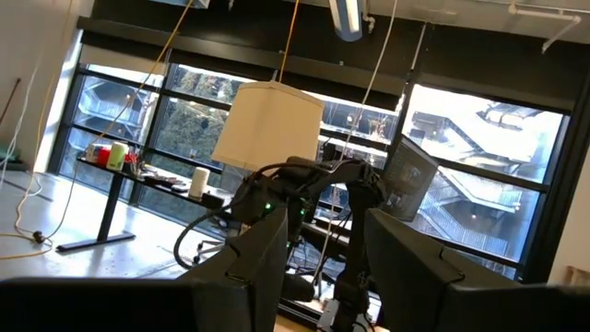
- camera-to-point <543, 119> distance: 3.11 m
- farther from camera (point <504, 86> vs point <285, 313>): Point <504, 86>
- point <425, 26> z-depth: 3.36 m
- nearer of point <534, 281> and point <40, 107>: Point <534, 281>
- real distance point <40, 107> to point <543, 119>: 6.39 m
